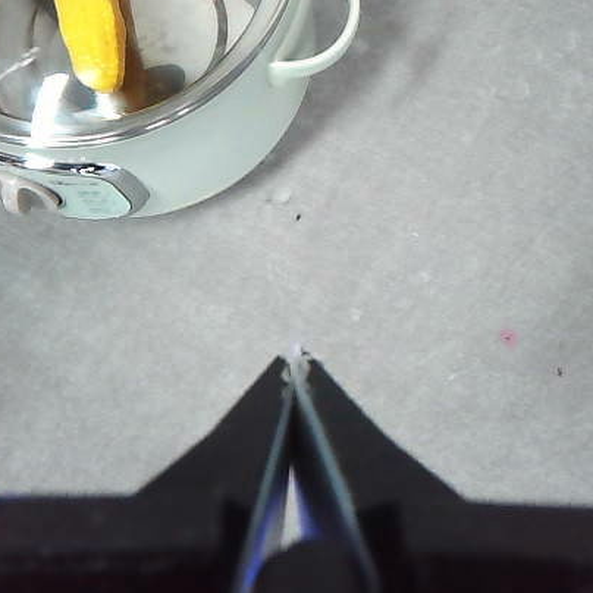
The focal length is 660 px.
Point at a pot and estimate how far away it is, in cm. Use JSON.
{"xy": [157, 151], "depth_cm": 34.7}
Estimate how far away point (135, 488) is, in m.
0.416
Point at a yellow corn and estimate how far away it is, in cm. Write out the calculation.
Position in the image: (91, 21)
Edges: (58, 26), (123, 11)
Size in pixels = √((123 − 58)² + (26 − 11)²) = 67 px
True size ≈ 3.5 cm
Distance from the camera = focal length × true size ÷ size in pixels = 660 × 3.5 ÷ 67 = 34.5 cm
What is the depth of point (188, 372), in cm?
43.2
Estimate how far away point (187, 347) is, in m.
0.436
